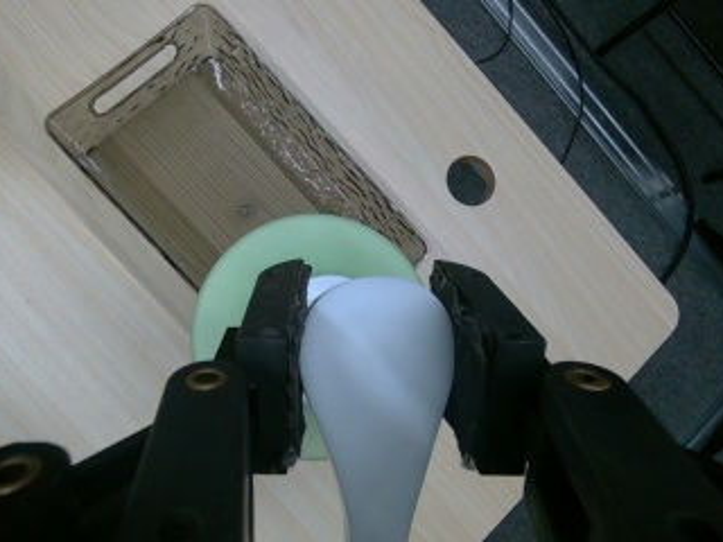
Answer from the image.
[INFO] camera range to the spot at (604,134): 49.0 inches
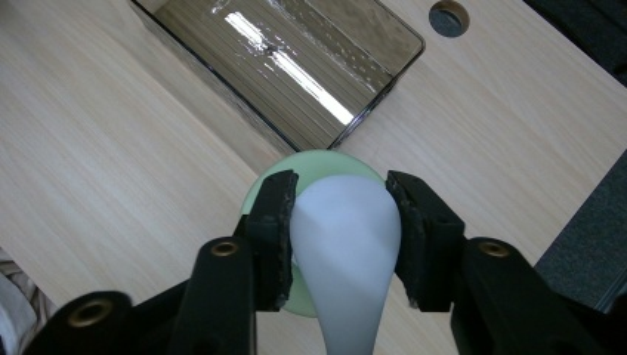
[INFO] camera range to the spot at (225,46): 14.1 inches
